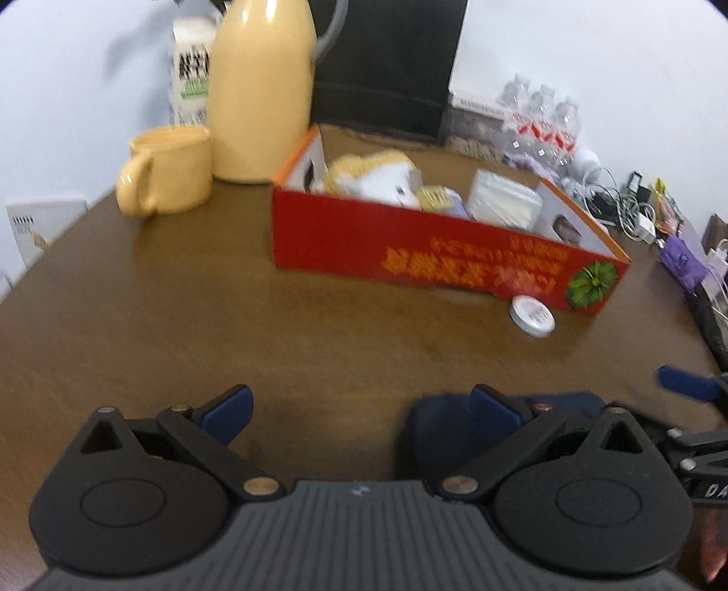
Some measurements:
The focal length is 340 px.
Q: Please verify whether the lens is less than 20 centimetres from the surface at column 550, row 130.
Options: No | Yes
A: No
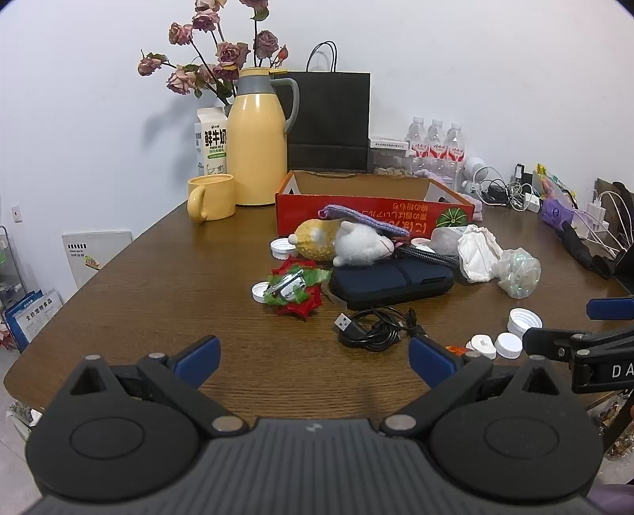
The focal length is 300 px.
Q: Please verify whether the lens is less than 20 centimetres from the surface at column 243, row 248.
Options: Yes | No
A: No
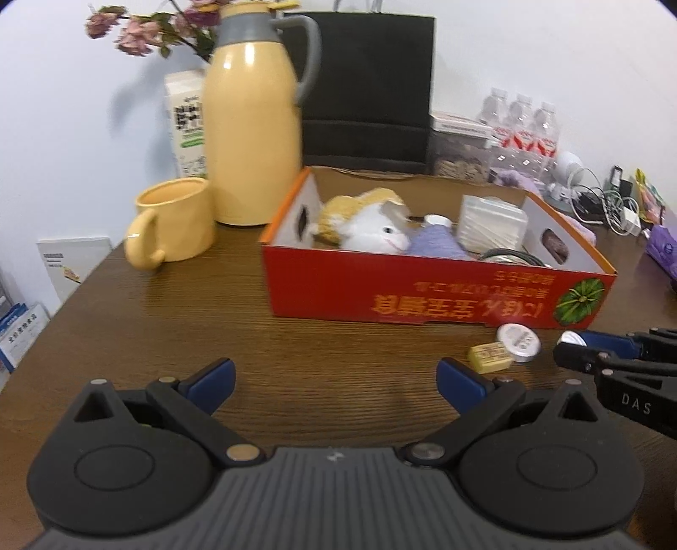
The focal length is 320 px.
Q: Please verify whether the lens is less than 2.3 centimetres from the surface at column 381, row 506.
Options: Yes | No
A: No
